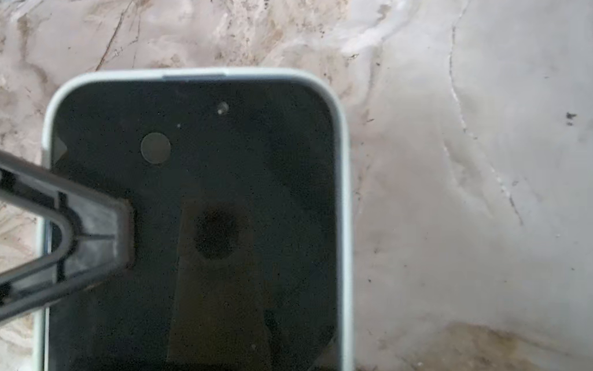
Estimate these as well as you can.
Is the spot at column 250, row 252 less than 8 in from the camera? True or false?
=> true
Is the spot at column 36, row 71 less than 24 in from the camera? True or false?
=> true
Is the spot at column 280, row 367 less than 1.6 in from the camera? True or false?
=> false
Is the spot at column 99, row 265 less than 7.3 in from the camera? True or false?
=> true
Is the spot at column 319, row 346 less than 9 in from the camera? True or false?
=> true
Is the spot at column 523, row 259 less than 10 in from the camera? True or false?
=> true
